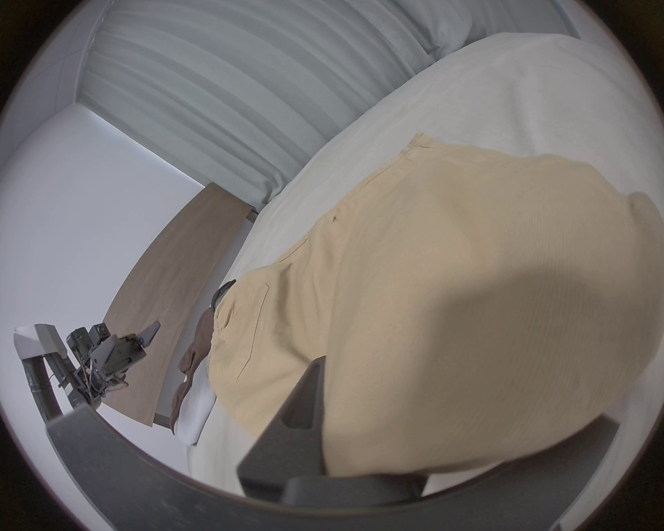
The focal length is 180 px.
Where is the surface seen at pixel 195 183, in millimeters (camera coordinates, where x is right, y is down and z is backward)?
(-1041, -641, -1099)

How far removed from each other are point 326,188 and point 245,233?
1.04m

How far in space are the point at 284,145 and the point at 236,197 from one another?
0.56 metres

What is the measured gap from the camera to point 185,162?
0.94 m

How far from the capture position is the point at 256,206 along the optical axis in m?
1.25

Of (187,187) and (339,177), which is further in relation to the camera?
(187,187)

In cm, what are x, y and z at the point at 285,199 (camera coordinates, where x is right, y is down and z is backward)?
(-20.1, -29.5, -75.3)

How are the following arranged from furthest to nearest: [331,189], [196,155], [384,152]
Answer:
1. [196,155]
2. [331,189]
3. [384,152]

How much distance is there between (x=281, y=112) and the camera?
789 millimetres

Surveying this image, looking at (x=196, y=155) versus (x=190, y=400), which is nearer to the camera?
(x=190, y=400)

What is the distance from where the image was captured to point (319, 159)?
0.76 meters

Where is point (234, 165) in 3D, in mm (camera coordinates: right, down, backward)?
(-654, -683, -1025)

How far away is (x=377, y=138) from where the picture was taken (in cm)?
33.7

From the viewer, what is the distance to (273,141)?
0.94 meters

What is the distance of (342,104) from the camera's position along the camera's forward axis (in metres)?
0.75

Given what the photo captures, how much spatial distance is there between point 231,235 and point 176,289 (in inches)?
19.61

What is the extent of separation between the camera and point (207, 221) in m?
1.01

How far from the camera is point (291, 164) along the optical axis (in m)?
1.06

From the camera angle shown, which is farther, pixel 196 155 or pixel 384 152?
pixel 196 155

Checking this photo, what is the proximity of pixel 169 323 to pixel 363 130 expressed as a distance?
1142mm

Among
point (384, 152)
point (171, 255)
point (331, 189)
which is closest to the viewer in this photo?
point (384, 152)

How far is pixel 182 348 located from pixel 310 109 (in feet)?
4.58

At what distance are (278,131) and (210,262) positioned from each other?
2.849 feet
